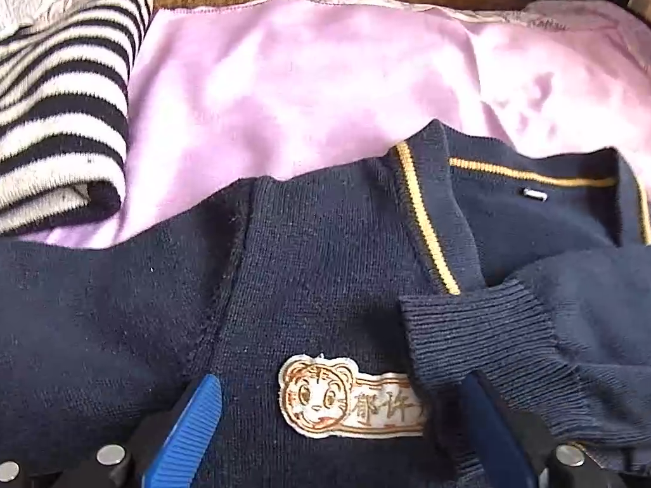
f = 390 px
**If the robot picked up the folded black-and-white striped garment at pixel (20, 128), which way would it have to carry it in the image to reach the navy knit cardigan at pixel (317, 255), down or up?**
down

**Taking the tiger name badge at pixel (343, 401) as the reference point, is the folded black-and-white striped garment at pixel (20, 128) to the right or to the left in the picture?**
left

**With the tiger name badge at pixel (343, 401) as the goal, is the required motion of the ribbed cuff at pixel (470, 331) to the left or to the right in the image?**
left

**Direction check: does moving the navy knit cardigan at pixel (317, 255) to the ribbed cuff at pixel (470, 331) mean going left or right in the image?**
right

